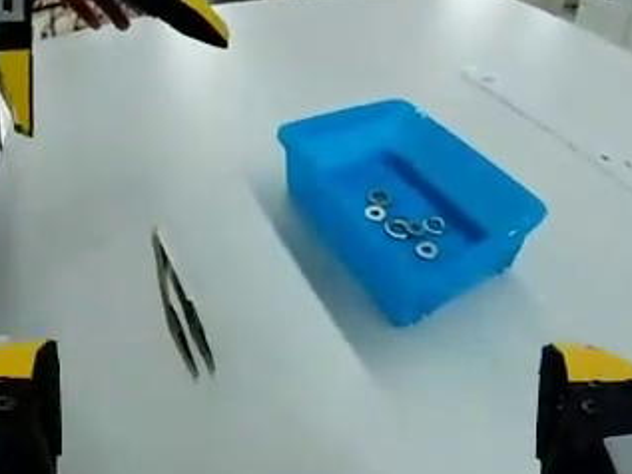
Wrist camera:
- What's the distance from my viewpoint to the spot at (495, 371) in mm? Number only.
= 226
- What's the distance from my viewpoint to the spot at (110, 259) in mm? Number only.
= 270
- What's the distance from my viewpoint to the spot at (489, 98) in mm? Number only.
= 472
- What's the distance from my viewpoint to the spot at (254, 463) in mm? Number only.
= 187
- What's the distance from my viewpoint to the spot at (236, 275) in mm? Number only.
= 271
